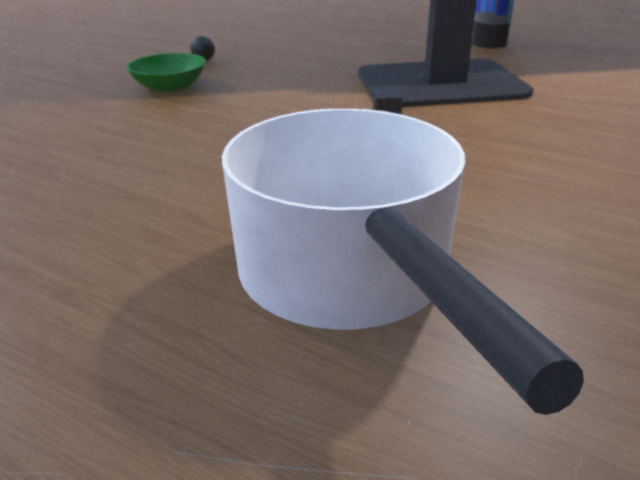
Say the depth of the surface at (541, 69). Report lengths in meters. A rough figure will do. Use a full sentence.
The range from the camera to the surface at (541, 69) is 0.88 m.

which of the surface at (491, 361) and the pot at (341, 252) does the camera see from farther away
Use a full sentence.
In terms of distance to the camera, between the surface at (491, 361) and the pot at (341, 252) the larger belongs to the pot at (341, 252).

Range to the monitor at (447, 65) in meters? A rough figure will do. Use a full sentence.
In this image, the depth of the monitor at (447, 65) is roughly 0.79 m.

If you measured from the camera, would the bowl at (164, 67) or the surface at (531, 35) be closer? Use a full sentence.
Of the bowl at (164, 67) and the surface at (531, 35), nearest the camera position is the bowl at (164, 67).

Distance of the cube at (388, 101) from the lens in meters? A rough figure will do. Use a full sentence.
The distance from the camera to the cube at (388, 101) is 0.69 m.

